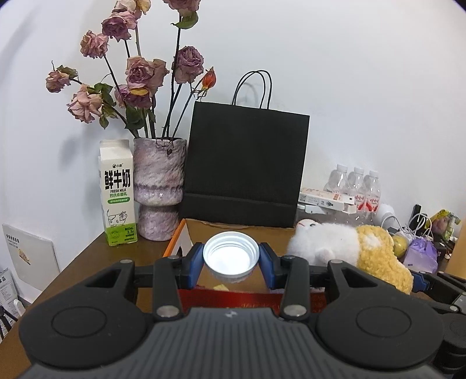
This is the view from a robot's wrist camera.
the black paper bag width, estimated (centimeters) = 24.6
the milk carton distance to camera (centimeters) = 39.6
